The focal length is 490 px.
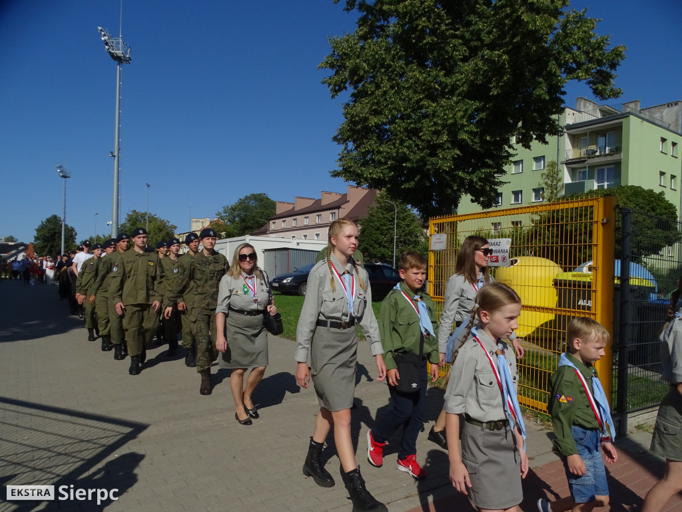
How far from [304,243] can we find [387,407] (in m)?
28.4

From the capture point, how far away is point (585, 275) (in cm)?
487

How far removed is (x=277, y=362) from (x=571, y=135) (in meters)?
46.7

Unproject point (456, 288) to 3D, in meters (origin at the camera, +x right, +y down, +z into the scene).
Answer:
(1.09, 0.30, 4.65)

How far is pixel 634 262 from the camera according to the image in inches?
202

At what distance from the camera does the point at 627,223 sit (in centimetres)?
499

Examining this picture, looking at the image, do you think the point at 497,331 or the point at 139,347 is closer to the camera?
the point at 497,331

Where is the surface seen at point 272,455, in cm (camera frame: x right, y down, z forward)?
(-61, 179, 443)

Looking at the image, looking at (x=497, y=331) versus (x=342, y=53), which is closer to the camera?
(x=497, y=331)

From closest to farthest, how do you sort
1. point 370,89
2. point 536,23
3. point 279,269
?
point 536,23 → point 370,89 → point 279,269

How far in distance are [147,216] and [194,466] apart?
57.1 meters

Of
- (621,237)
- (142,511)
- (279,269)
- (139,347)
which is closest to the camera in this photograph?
(142,511)

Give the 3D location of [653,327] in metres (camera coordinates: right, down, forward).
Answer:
(3.41, 0.78, 5.38)

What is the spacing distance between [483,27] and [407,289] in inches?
572

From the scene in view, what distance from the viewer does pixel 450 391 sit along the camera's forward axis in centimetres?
256

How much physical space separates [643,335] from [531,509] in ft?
9.10

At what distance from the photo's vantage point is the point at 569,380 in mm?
2854

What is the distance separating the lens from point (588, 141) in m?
45.9

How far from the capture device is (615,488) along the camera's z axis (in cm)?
388

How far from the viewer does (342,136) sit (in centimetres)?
1897

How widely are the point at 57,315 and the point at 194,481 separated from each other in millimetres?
13762

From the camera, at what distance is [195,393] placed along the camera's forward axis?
650cm

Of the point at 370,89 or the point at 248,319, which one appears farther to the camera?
the point at 370,89
